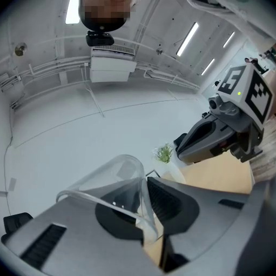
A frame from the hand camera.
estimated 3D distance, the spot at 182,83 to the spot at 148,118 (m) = 2.7
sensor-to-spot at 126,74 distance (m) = 1.6
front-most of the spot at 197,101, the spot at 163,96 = spot at 163,96
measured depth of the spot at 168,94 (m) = 2.4
